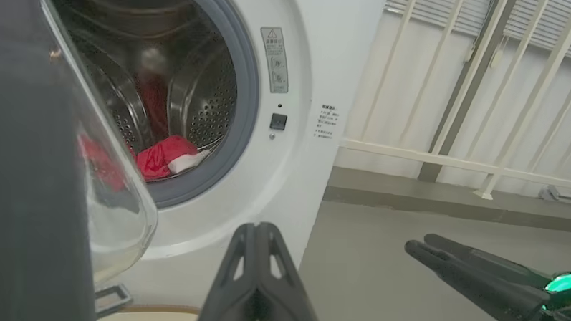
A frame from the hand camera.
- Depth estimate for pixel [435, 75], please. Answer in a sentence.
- From the viewpoint of this photo, pixel [435, 75] is 64.8 in away.
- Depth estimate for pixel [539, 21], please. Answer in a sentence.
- From the viewpoint of this photo, pixel [539, 21] is 61.8 in away.
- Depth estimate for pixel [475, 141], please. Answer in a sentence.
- From the viewpoint of this photo, pixel [475, 141] is 70.9 in away.
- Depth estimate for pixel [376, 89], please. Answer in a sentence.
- From the viewpoint of this photo, pixel [376, 89] is 62.7 in away.
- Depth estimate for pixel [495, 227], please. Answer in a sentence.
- From the viewpoint of this photo, pixel [495, 227] is 65.9 in away.
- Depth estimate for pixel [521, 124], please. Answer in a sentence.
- From the viewpoint of this photo, pixel [521, 124] is 69.6 in away.
